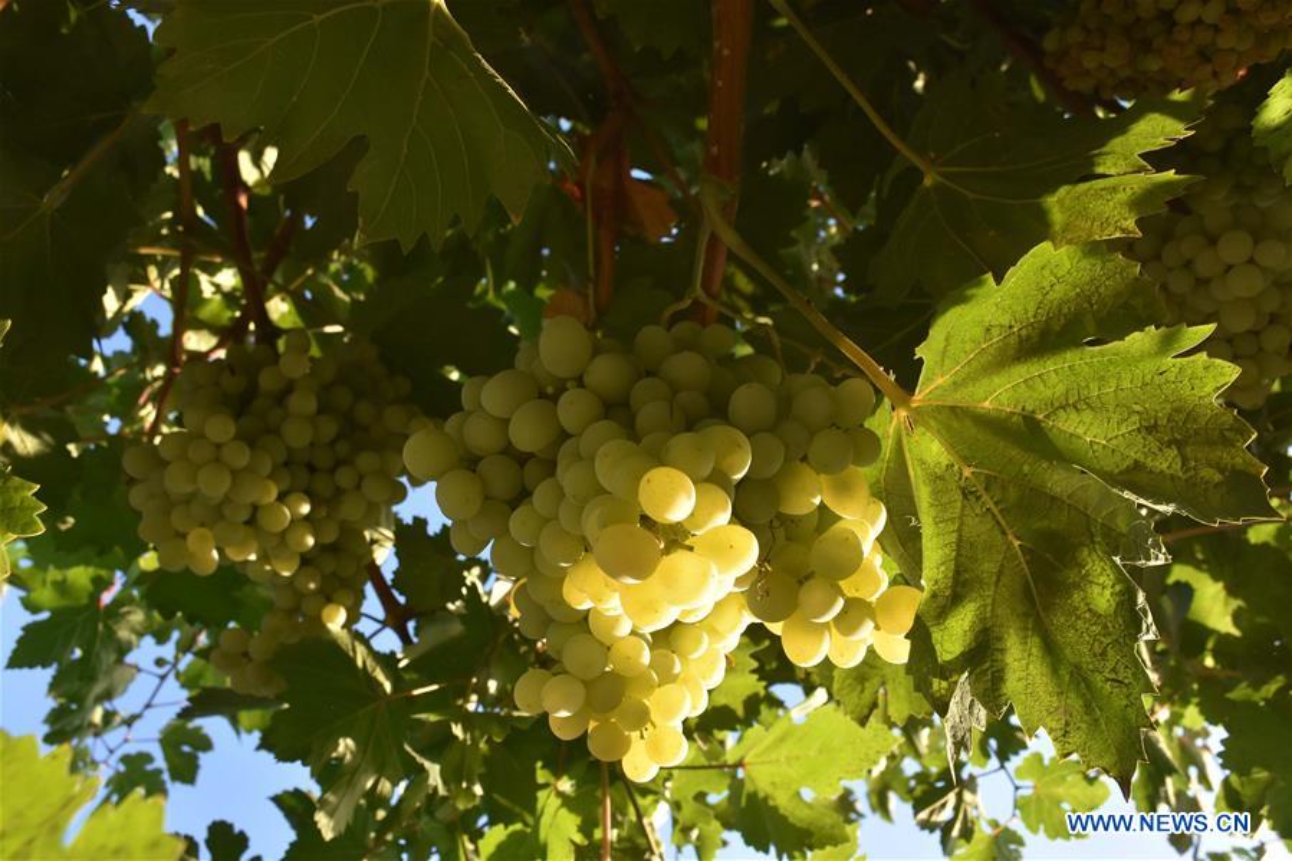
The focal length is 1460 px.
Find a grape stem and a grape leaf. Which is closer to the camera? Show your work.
Grape stem: at (183, 278), depth: about 73.1 cm
Grape leaf: at (1057, 486), depth: about 47.3 cm
Depths: 47.3 < 73.1
Closer to the camera: grape leaf
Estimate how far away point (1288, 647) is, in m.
0.805
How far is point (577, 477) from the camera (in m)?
0.448
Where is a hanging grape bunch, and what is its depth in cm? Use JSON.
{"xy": [663, 523], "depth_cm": 44.2}
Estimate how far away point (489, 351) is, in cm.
72.2
